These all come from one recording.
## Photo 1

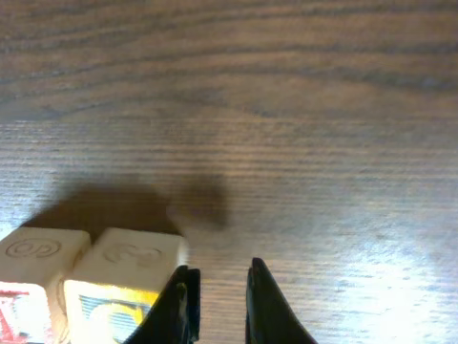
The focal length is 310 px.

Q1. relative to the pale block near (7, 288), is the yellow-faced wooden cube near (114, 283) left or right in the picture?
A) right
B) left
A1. A) right

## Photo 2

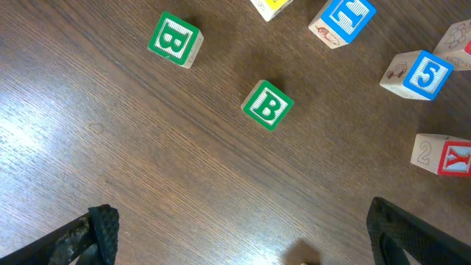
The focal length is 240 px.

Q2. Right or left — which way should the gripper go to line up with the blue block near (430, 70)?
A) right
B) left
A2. A) right

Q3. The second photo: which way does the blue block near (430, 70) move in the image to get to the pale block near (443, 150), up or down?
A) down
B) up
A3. A) down

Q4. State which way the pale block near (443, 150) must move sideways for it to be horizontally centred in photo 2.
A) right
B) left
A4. B) left

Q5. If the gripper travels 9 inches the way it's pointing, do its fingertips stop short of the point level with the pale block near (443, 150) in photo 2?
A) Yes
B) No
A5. B) No

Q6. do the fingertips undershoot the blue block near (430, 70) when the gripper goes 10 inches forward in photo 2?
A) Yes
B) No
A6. B) No

